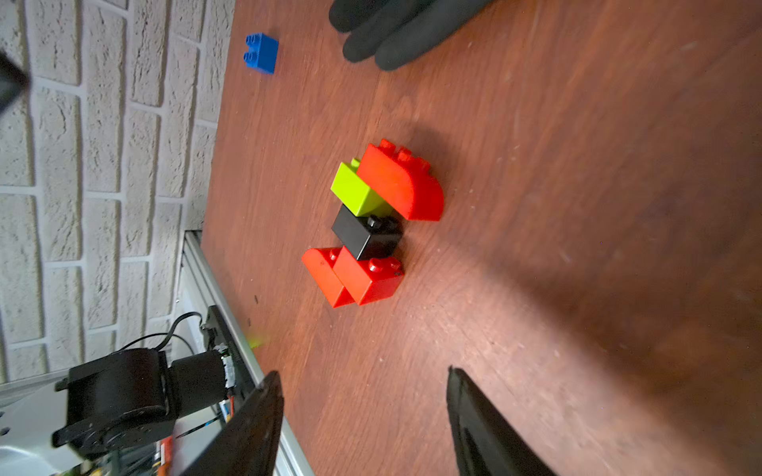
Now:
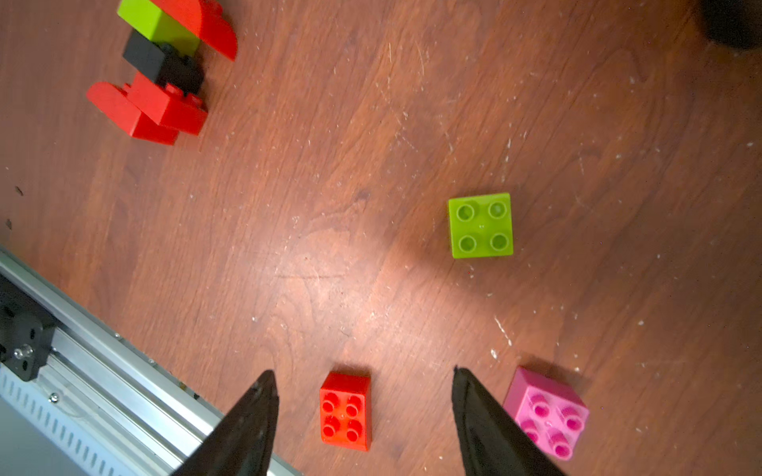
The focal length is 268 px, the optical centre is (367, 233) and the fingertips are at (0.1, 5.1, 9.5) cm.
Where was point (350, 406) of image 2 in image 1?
out of view
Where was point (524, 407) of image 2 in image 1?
out of view
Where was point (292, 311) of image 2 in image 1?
out of view
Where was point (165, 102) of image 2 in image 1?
[366, 283]
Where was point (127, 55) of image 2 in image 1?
[335, 229]
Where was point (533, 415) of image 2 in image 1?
out of view
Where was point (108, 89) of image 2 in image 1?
[317, 256]
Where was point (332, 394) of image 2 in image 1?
out of view
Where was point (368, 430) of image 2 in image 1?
out of view
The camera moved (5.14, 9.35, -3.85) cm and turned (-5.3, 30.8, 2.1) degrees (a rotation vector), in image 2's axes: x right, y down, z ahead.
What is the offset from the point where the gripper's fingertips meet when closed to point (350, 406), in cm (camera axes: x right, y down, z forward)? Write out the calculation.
In image 1: out of view, so can't triangulate
Estimated depth ~ 17.4 cm
Right of the camera ~ -1.1 cm
Down from the camera ~ 10.5 cm
From the fingertips = (right, down, depth) - fingertips = (-1.1, 10.5, 17.4) - (0.1, 5.1, 9.5) = (-1.2, 5.4, 7.9) cm
Between the fingers? no
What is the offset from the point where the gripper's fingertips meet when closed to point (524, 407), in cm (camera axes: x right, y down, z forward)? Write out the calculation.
In image 1: out of view, so can't triangulate
Estimated depth ~ 15.0 cm
Right of the camera ~ 8.8 cm
Down from the camera ~ 9.1 cm
From the fingertips = (right, down, depth) - fingertips = (8.8, 9.1, 15.0) - (0.1, 5.1, 9.5) = (8.7, 4.0, 5.5) cm
Between the fingers? no
